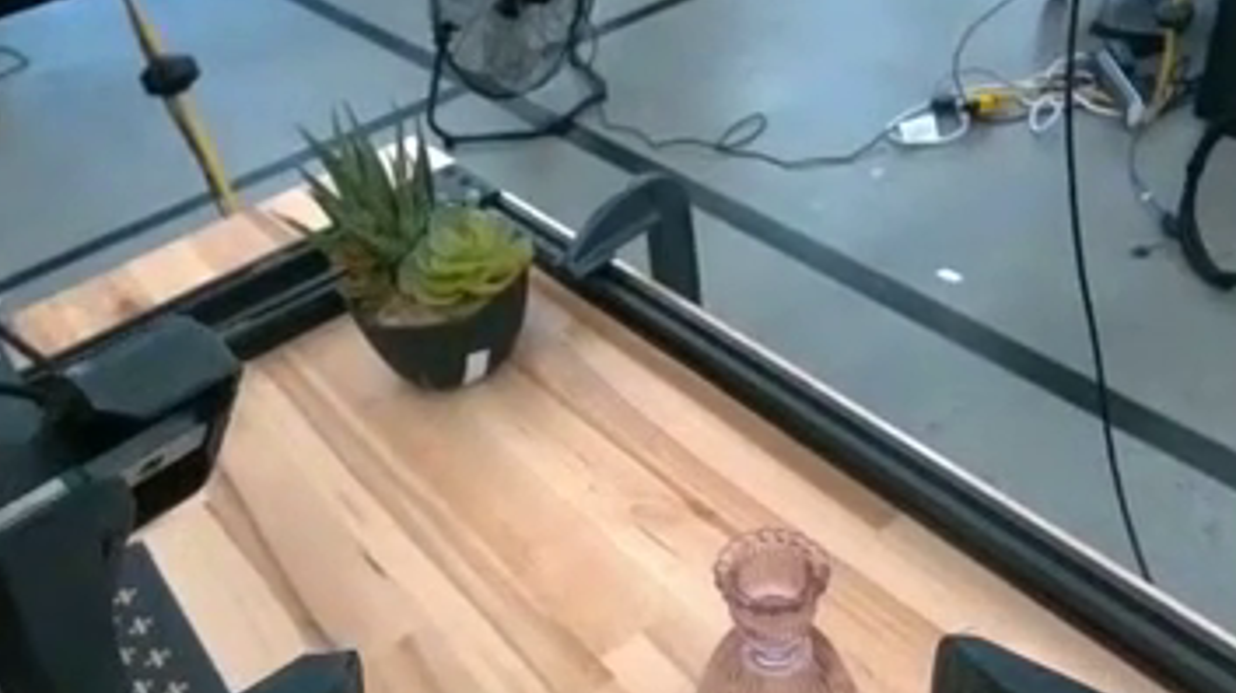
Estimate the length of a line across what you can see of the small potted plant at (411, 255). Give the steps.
True span ~ 15.0 cm
Edge pixels: (315, 159), (508, 352)
Apparent span = sqrt((508 - 315)**2 + (352 - 159)**2) = 273 px
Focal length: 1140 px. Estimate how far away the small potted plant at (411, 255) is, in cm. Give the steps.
Depth = focal length * true span / apparent span = 1140 * 15.0 / 273 = 62.6 cm
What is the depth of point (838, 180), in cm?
243.0
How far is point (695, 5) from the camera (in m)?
3.277
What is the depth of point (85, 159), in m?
3.058
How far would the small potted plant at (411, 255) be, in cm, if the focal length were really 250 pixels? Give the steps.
Depth = focal length * true span / apparent span = 250 * 15.0 / 273 = 13.7 cm
